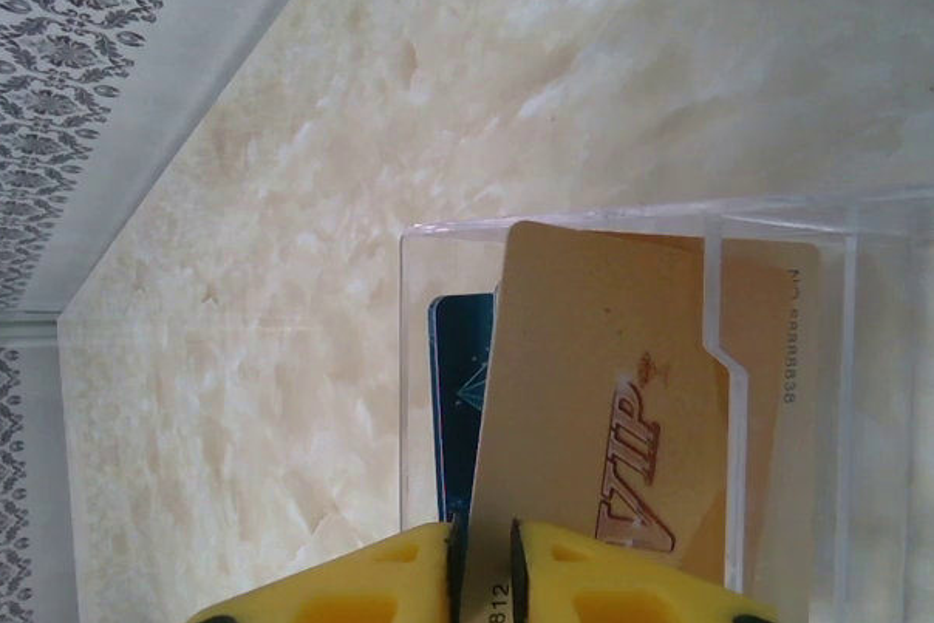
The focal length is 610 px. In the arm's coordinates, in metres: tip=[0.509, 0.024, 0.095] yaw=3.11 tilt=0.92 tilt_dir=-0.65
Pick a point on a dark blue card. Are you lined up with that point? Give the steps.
Dark blue card: pixel (461, 393)
Going straight down, the gripper lands at: (488, 551)
Gap right in the picture ≈ -0.016 m
Gap up in the picture ≈ 0.023 m
Picture right, in the arm's axes = (cos(yaw), sin(yaw)) = (cos(3.11), sin(3.11)) = (-1.000, 0.032)
Picture up, in the arm's axes = (-sin(yaw), cos(yaw)) = (-0.032, -1.000)
Move = gap right * picture right + gap up * picture up = -0.016 * (-1.000, 0.032) + 0.023 * (-0.032, -1.000) = (0.015, -0.024) m
Target = tip + move = (0.509, 0.024) + (0.015, -0.024) = (0.524, 0.000) m
Length of the move = sqrt(0.015^2 + (-0.024)^2) = 0.028 m
Lined up (within 0.02 m)? 0.028 >= 0.02, so no
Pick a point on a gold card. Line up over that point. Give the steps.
Gold card: pixel (608, 393)
Going straight down, the gripper lands at: (488, 551)
Gap right in the picture ≈ 0.011 m
Gap up in the picture ≈ 0.023 m
Picture right, in the arm's axes = (cos(yaw), sin(yaw)) = (cos(3.11), sin(3.11)) = (-1.000, 0.032)
Picture up, in the arm's axes = (-sin(yaw), cos(yaw)) = (-0.032, -1.000)
Move = gap right * picture right + gap up * picture up = 0.011 * (-1.000, 0.032) + 0.023 * (-0.032, -1.000) = (-0.012, -0.023) m
Target = tip + move = (0.509, 0.024) + (-0.012, -0.023) = (0.497, 0.001) m
Length of the move = sqrt((-0.012)^2 + (-0.023)^2) = 0.026 m
Already lined up (within 0.02 m)? 0.026 >= 0.02, so no
